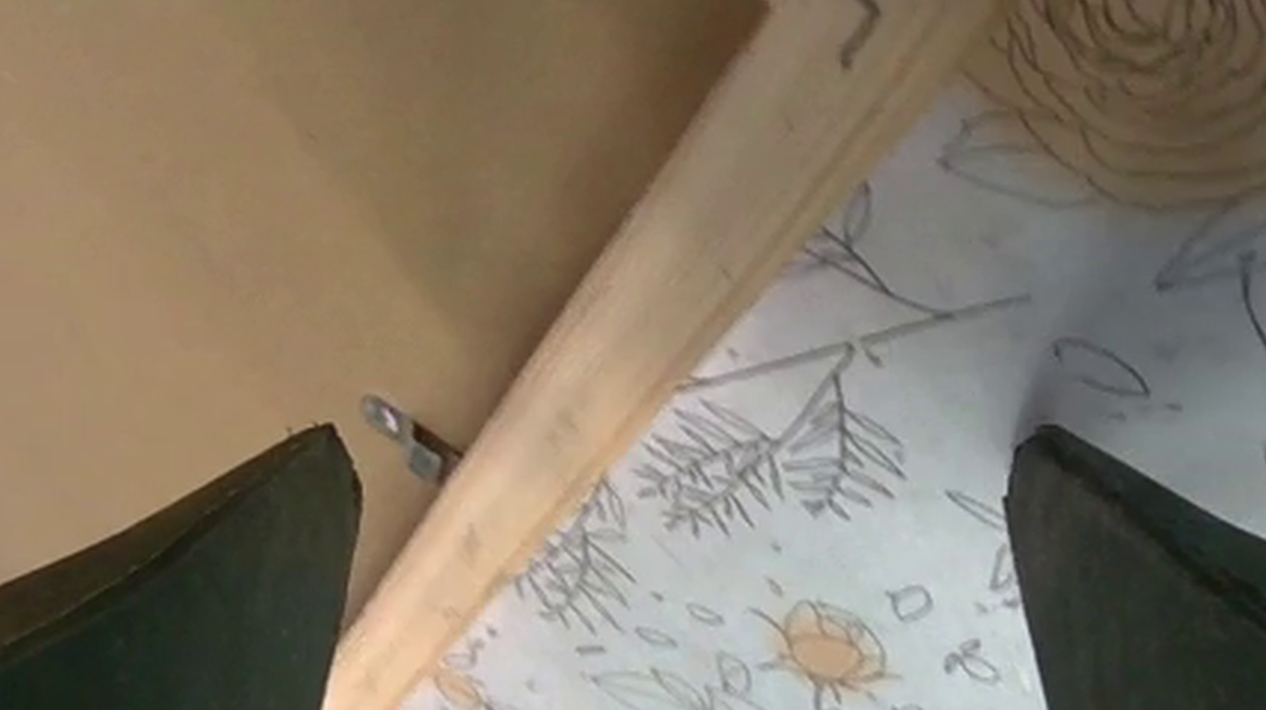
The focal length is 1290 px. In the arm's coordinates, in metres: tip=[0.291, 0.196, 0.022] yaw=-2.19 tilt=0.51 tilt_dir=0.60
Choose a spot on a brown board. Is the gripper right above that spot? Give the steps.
Brown board: pixel (66, 75)
Spot straight below the gripper: (756, 351)
Offset right in the image ≈ -0.104 m
Offset up in the image ≈ 0.018 m
Image right, in the arm's axes = (cos(yaw), sin(yaw)) = (cos(-2.19), sin(-2.19)) = (-0.580, -0.814)
Image up, in the arm's axes = (-sin(yaw), cos(yaw)) = (0.814, -0.580)
Move = offset right * image right + offset up * image up = -0.104 * (-0.580, -0.814) + 0.018 * (0.814, -0.580) = (0.075, 0.074) m
Goal = tip + move = (0.291, 0.196) + (0.075, 0.074) = (0.366, 0.270) m
Length of the move = sqrt(0.075^2 + 0.074^2) = 0.105 m
Lined up (within 0.02 m)? 0.105 >= 0.02, so no
